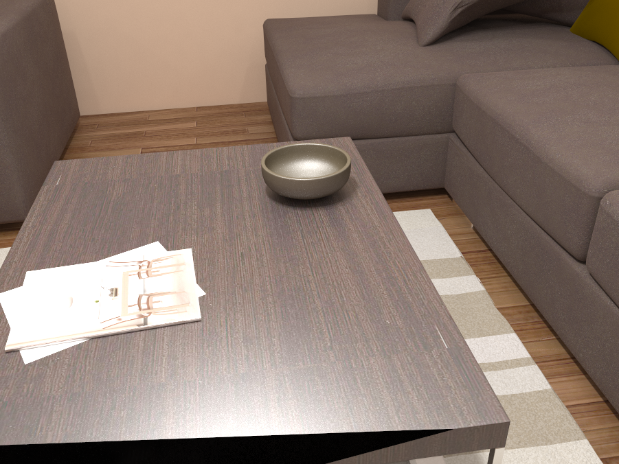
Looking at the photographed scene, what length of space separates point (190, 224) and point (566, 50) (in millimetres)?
1919

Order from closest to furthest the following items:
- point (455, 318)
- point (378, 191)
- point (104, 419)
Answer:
point (104, 419) → point (378, 191) → point (455, 318)

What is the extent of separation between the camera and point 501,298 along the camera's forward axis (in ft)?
6.71

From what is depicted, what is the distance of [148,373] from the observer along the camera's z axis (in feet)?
3.20

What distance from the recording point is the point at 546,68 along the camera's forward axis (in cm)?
238

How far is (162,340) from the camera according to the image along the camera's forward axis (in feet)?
3.43

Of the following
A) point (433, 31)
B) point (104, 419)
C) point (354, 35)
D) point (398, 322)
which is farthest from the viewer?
point (354, 35)

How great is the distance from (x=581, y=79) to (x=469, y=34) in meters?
0.69

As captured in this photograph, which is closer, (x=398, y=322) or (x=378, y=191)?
(x=398, y=322)

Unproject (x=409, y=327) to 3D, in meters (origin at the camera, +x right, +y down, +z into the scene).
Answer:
(0.17, 0.17, 1.06)

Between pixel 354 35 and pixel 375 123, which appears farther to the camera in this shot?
pixel 354 35

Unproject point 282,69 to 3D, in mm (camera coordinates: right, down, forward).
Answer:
(-114, -688, 2582)

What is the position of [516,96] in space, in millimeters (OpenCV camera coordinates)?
(705, -461, 2088)

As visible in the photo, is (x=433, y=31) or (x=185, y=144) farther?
(x=185, y=144)

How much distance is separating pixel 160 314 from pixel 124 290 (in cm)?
11

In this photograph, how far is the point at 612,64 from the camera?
2474mm

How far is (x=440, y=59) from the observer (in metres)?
2.49

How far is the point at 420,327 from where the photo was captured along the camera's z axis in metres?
1.06

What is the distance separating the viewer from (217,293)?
116cm

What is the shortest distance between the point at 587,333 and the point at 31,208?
1463 millimetres

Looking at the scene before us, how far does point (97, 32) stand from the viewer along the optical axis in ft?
11.4

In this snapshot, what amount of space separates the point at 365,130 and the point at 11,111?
1.38 m

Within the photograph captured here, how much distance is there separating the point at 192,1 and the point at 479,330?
8.39 ft
